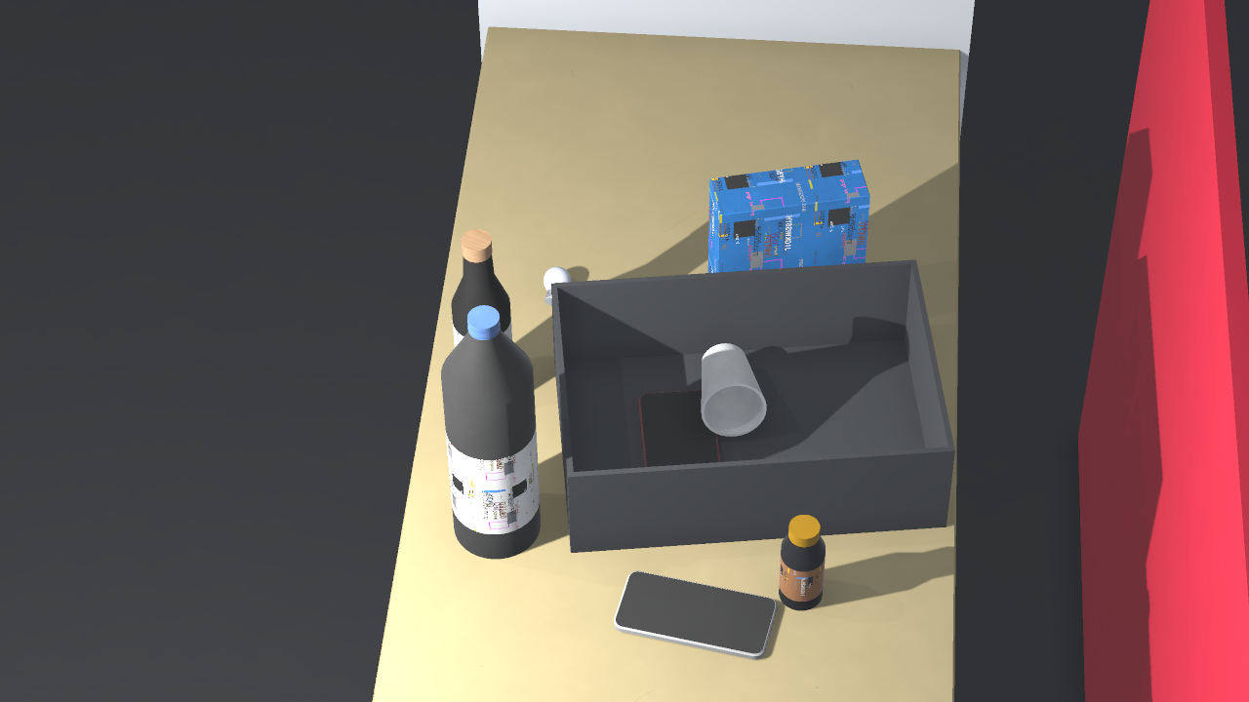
true distance the cup located at (730, 392) to the phone located at (696, 614) = 0.29 m
the cup located at (730, 392) camera range = 3.05 m
lens-to-phone located at (696, 614) distance = 2.85 m
the surface at (695, 500) distance to camera = 2.87 m
